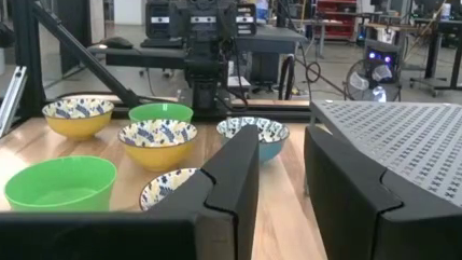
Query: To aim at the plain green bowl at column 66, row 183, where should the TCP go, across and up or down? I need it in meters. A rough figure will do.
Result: 0.25 m left, 0.23 m down
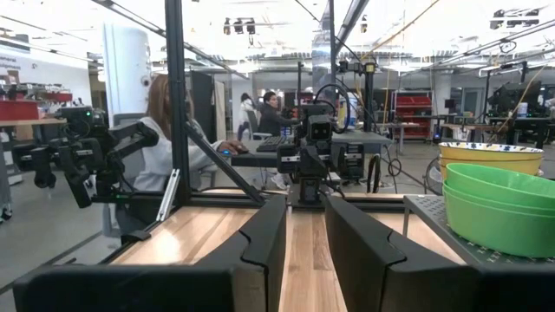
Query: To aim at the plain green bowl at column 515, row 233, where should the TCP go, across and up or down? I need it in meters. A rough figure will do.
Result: 0.20 m right, 0.10 m down
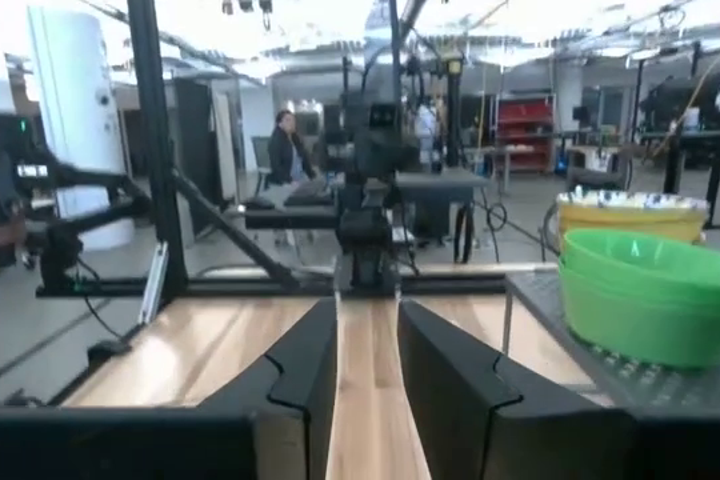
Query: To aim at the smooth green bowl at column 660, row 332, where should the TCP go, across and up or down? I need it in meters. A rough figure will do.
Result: 0.20 m right, 0.09 m down
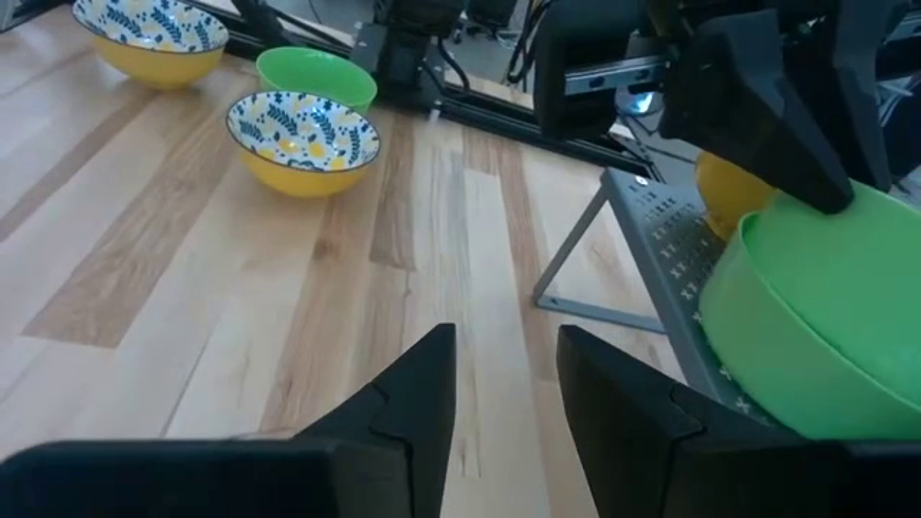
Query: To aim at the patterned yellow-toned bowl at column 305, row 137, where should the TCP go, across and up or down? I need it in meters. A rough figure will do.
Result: 0.16 m left, 0.01 m up
